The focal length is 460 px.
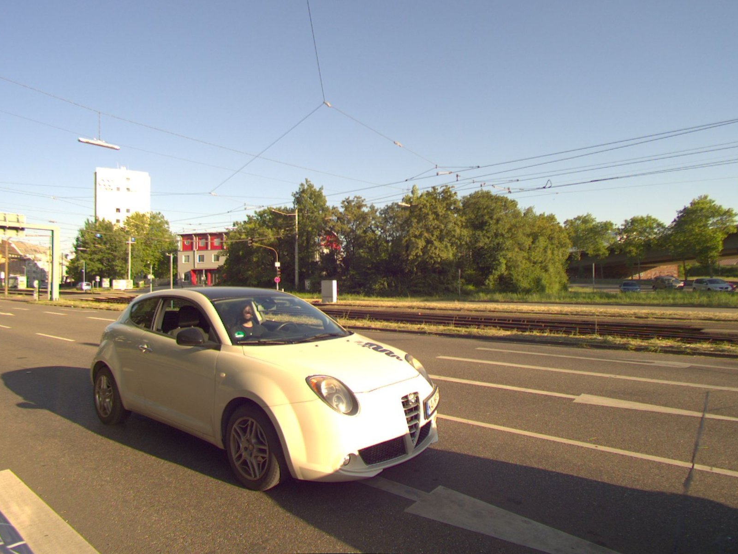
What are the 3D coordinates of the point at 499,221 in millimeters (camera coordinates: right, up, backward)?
(13797, 5697, -49615)

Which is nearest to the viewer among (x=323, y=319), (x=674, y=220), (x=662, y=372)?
(x=323, y=319)

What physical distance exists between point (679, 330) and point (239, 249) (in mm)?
67399

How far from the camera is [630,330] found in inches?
601

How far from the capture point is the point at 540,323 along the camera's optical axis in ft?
60.6

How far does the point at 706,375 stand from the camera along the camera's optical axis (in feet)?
24.2

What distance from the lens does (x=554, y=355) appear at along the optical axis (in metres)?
9.54

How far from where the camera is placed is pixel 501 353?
32.1 feet

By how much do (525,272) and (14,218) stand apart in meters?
46.5

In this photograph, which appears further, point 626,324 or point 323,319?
point 626,324

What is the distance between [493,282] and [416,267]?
27.5 feet

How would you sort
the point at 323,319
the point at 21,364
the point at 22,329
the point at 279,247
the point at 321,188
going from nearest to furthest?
the point at 323,319 < the point at 21,364 < the point at 22,329 < the point at 321,188 < the point at 279,247

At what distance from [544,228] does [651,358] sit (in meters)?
54.2

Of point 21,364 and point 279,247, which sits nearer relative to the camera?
point 21,364

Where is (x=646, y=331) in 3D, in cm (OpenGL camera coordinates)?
(871, -165, -1500)

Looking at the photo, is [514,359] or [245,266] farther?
[245,266]

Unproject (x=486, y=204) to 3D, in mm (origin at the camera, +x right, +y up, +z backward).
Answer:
(11941, 7220, -47591)

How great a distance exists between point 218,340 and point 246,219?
6009 centimetres

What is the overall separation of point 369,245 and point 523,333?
4626 centimetres

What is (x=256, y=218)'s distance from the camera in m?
67.8

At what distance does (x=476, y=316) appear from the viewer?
21.8 m

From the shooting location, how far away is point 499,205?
47.1 meters

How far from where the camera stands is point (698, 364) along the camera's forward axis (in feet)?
28.5
